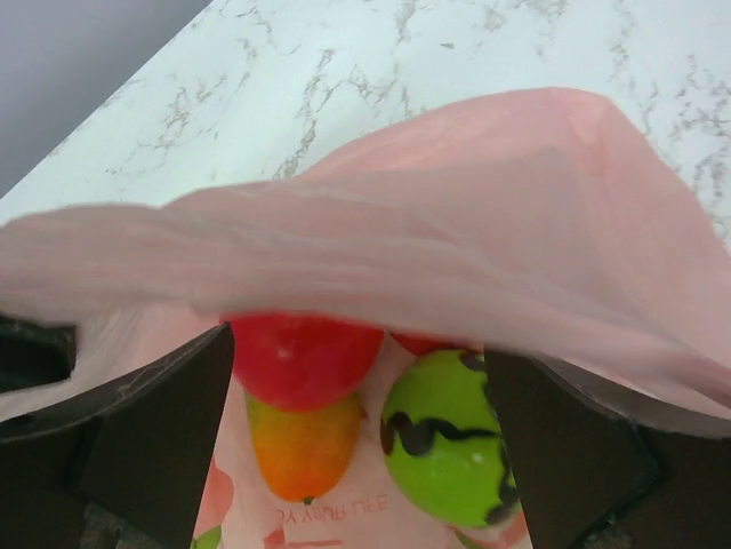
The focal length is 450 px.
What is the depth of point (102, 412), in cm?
8.0
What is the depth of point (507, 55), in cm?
35.9
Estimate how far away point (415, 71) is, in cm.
37.9
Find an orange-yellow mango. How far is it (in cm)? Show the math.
Pixel: (302, 447)
Opposite edges: (254, 448), (355, 447)
Span in the image = √((355 - 254)² + (448 - 447)²) = 101 px
True span ≈ 5.1 cm
Depth = focal length · true span / span in the image = 450 · 5.1 / 101 = 22.7 cm
